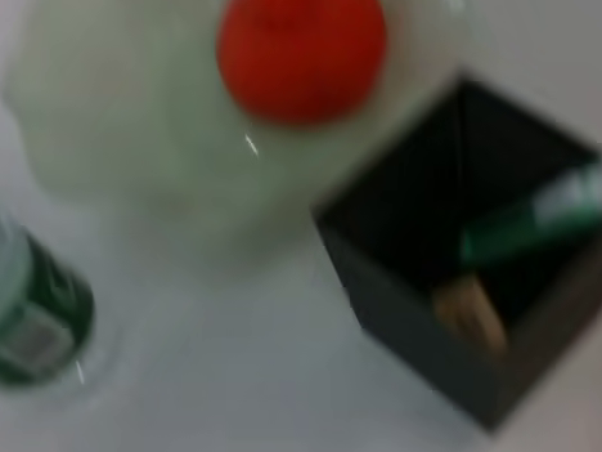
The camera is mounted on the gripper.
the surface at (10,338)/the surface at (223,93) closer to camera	surface at (10,338)
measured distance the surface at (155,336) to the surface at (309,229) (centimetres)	8.3
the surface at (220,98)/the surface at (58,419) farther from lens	surface at (220,98)
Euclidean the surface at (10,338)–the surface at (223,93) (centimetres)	16.6
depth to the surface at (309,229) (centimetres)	35.1
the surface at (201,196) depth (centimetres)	37.1
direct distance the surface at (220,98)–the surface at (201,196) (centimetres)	5.2
